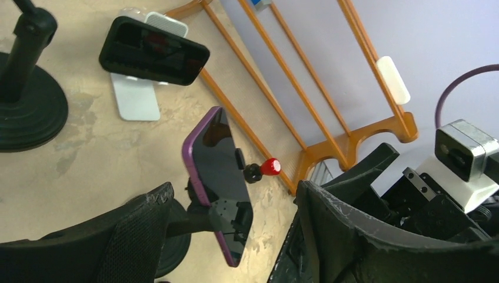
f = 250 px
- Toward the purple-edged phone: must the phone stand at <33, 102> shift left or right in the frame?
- right
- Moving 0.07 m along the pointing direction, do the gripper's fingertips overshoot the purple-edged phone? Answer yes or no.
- yes
